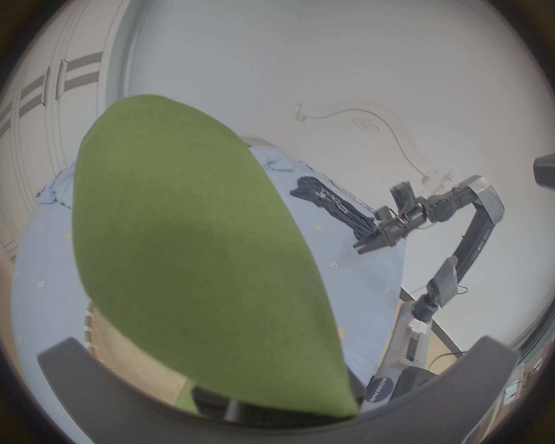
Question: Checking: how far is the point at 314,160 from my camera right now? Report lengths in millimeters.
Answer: ~1333 millimeters

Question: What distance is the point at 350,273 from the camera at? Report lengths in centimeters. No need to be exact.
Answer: ~50 centimeters

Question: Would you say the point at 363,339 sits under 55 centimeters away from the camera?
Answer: Yes

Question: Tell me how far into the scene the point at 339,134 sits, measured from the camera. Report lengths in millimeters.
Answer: ~1074 millimeters

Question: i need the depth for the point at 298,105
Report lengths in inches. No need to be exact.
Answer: ~50 inches

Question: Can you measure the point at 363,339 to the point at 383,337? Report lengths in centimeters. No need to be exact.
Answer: ~9 centimeters

